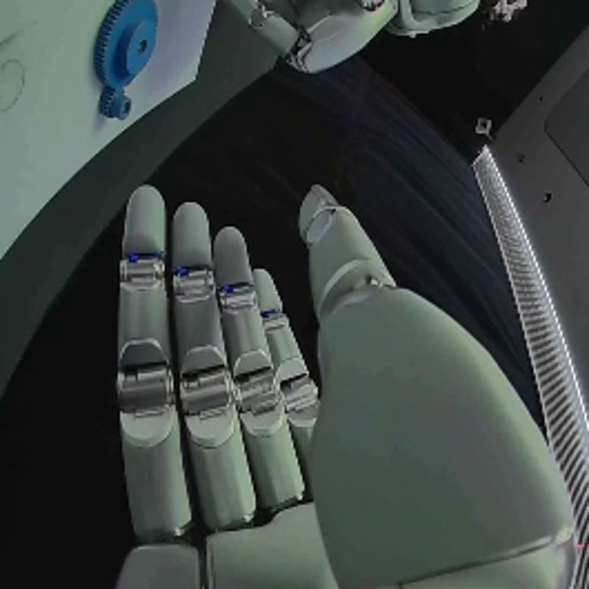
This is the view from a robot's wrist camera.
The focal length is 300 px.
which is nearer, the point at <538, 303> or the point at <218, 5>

That's the point at <218, 5>.

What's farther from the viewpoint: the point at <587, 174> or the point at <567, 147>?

It's the point at <567, 147>.

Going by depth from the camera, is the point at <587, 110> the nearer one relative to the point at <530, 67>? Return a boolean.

true

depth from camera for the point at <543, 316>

Estimated at 1.48m.

